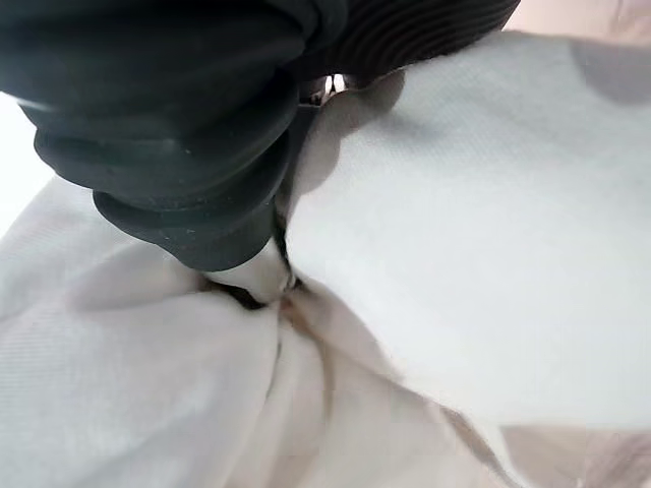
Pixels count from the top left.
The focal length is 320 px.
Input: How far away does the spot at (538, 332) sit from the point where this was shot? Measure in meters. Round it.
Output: Around 0.08 meters.
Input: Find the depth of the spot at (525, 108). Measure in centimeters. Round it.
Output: Around 7 centimeters.
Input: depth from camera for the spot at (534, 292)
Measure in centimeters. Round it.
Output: Around 8 centimeters.
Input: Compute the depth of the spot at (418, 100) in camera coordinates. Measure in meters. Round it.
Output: Around 0.07 meters.
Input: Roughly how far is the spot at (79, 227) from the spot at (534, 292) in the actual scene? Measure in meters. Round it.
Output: Around 0.11 meters.
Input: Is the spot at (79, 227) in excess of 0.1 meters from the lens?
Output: No.
